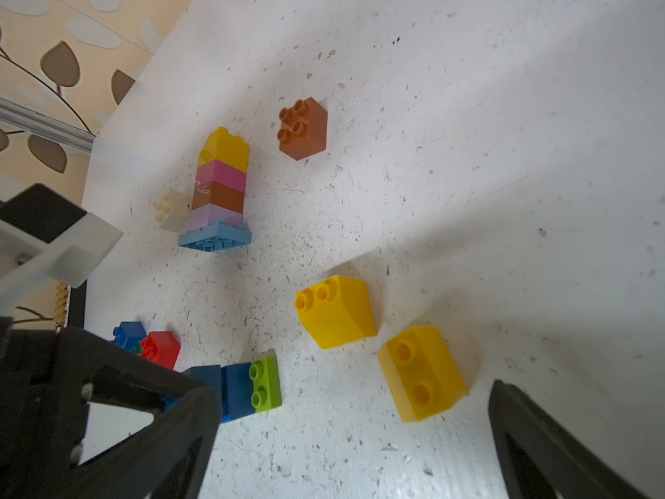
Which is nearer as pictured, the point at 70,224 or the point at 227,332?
the point at 70,224

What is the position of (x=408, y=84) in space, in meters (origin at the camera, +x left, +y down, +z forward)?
(-0.051, -0.103, 0.184)

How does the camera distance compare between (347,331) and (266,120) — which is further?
(266,120)

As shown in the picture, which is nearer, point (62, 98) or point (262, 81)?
point (262, 81)

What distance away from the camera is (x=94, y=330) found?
0.458 meters

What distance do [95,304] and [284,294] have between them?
16.98 inches

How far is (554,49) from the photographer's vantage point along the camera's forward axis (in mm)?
134

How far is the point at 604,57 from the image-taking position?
0.121m

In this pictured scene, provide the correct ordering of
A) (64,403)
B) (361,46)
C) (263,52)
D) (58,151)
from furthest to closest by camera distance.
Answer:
1. (58,151)
2. (263,52)
3. (361,46)
4. (64,403)

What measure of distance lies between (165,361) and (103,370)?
16.2 cm

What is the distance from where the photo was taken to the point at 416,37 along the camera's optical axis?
18.8cm

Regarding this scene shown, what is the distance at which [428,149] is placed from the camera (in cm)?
16.6

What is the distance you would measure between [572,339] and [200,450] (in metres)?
0.145

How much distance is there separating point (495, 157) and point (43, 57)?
0.796m

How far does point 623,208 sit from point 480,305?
2.66 inches

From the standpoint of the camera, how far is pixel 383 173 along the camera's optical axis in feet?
0.600

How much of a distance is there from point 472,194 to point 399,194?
42mm

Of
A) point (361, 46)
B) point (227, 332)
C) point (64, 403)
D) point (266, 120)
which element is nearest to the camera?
point (64, 403)

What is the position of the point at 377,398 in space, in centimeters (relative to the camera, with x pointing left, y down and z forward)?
(-2.6, 7.8, 15.9)

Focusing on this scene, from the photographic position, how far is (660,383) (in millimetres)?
95

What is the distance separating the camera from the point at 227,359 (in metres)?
0.247

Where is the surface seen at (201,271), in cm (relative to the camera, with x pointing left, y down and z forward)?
(13.3, 2.0, 29.9)

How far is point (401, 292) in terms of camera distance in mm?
161
